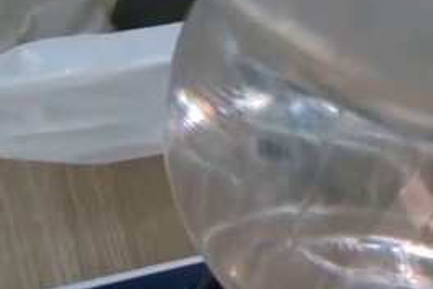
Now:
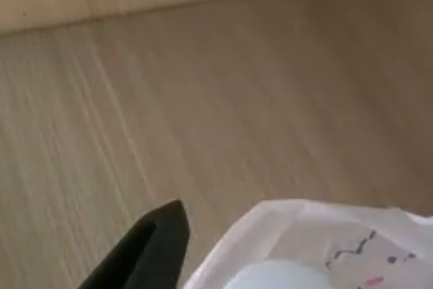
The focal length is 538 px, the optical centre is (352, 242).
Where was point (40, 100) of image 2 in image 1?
out of view
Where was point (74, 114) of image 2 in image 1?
out of view
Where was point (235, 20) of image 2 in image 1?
out of view
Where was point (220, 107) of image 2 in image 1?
out of view
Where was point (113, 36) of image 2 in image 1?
out of view
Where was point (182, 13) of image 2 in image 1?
out of view
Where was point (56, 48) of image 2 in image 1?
out of view
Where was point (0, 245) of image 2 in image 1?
out of view
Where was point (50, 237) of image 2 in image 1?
out of view
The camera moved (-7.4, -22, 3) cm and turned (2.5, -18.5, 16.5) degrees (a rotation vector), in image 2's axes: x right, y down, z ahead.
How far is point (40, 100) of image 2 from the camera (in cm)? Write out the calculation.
Same point in image 1: out of view, so can't triangulate
Depth by eye ≈ 37.6 cm
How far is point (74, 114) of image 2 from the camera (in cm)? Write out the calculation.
Same point in image 1: out of view, so can't triangulate
Depth by eye ≈ 37.6 cm
